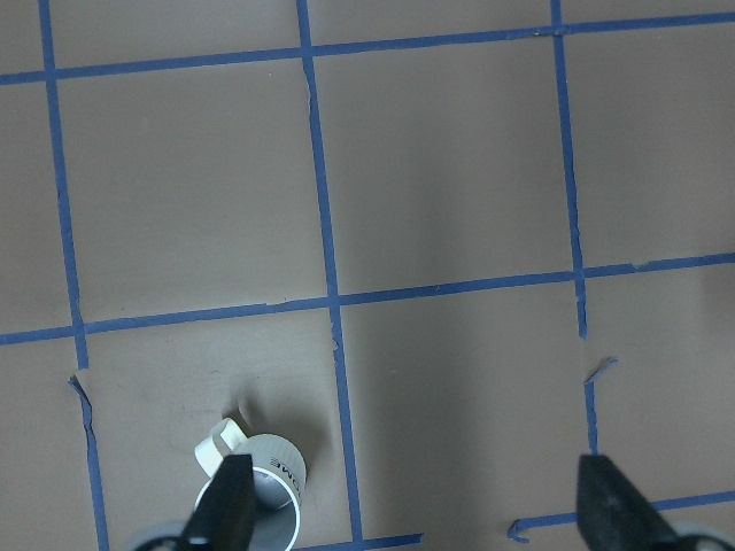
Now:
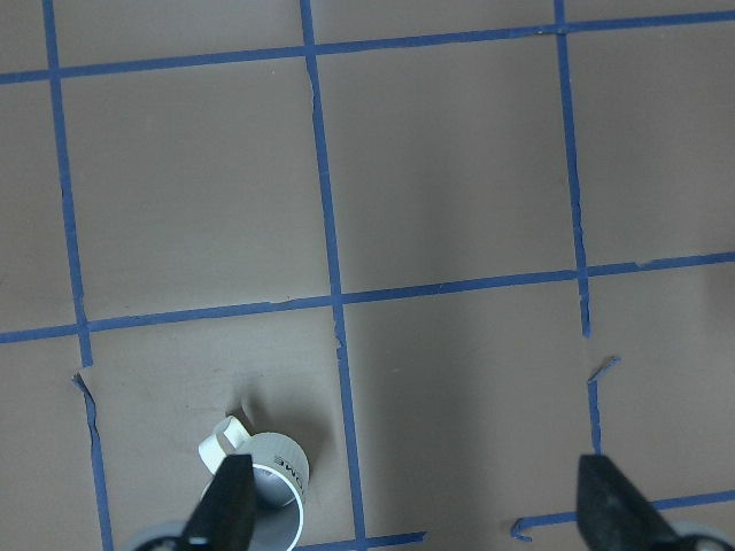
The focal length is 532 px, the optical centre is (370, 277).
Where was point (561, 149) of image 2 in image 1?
[557, 151]
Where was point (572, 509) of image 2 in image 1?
[571, 509]
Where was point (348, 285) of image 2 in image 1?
[345, 286]
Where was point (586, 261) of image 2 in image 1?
[583, 262]
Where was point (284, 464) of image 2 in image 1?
[280, 466]
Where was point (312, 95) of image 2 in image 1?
[309, 97]
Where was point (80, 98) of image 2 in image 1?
[77, 99]
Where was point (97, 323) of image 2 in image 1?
[93, 325]
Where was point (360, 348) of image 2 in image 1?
[357, 349]
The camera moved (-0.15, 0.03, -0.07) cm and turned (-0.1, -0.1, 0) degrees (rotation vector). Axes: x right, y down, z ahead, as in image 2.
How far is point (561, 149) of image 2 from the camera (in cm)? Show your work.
Match in image 1: (557, 151)
Lens distortion: small
Without the rotation = (557, 151) rotated by (0.1, 0.1, 0) degrees = (558, 150)
Shift in x = 558 - 561 = -3 px, too small to triangulate
Depth ≈ 51.6 cm
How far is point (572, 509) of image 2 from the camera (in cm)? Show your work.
Match in image 1: (571, 509)
Lens distortion: small
Without the rotation = (571, 509) rotated by (0.1, 0.1, 0) degrees = (572, 508)
Shift in y = 508 - 509 = -1 px, too small to triangulate
Depth ≈ 52.5 cm
